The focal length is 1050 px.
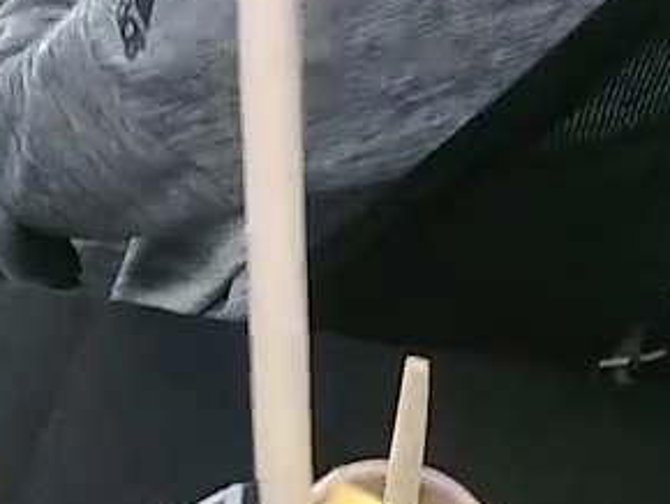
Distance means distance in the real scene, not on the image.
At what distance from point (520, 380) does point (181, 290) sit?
204mm

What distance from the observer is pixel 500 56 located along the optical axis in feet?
1.612

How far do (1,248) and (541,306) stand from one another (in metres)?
0.319

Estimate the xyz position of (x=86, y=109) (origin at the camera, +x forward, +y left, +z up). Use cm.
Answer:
(52.7, 12.4, 7.0)

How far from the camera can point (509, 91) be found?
498 mm

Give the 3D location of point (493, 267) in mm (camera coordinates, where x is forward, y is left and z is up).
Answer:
(576, -87, -8)

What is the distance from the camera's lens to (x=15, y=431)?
38.6 centimetres

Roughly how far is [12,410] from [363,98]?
221 mm

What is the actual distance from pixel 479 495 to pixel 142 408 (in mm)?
137

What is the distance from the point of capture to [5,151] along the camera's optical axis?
0.575m

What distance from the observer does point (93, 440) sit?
0.389 meters

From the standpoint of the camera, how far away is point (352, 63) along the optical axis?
1.638 feet

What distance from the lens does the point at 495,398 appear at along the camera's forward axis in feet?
1.507

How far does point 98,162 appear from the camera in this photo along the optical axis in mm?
538

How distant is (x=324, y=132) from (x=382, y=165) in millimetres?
32

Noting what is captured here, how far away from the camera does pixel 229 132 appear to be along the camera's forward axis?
0.508m

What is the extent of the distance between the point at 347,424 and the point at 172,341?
3.35 inches

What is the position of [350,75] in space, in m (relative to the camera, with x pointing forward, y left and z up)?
(0.502, -0.007, 0.083)
